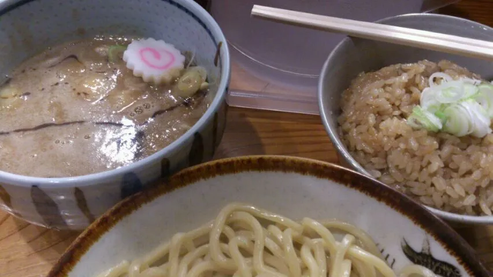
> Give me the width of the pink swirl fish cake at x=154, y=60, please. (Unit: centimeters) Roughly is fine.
Side to side, the width of the pink swirl fish cake at x=154, y=60 is about 3 centimeters.
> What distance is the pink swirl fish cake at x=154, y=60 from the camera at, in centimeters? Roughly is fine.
The camera is separated from the pink swirl fish cake at x=154, y=60 by 34 centimeters.
